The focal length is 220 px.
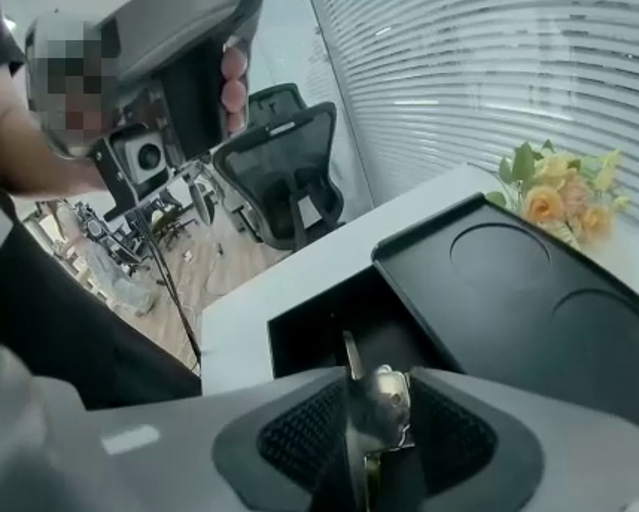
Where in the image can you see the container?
[307,328]

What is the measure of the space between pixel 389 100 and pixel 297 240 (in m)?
0.81

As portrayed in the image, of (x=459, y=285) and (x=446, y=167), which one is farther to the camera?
(x=446, y=167)

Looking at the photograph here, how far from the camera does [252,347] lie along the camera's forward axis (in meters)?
0.31

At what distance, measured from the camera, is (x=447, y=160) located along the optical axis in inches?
20.71

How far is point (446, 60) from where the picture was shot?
0.35 m

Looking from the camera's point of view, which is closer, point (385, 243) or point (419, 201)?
point (385, 243)

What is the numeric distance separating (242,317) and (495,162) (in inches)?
23.85

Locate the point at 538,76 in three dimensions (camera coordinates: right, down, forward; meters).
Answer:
(0.342, -0.314, 0.197)

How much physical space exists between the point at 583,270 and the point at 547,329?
0.07 metres

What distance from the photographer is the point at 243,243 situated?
2.60m

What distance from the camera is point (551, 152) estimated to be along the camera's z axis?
0.562 ft

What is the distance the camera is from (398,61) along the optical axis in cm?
47.4

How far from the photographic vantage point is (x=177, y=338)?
1.82 meters

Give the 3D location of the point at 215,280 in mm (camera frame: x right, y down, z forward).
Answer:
(-1067, 246, 2301)

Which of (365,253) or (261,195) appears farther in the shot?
(261,195)

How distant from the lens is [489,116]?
1.112 feet

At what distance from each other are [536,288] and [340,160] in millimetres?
1219
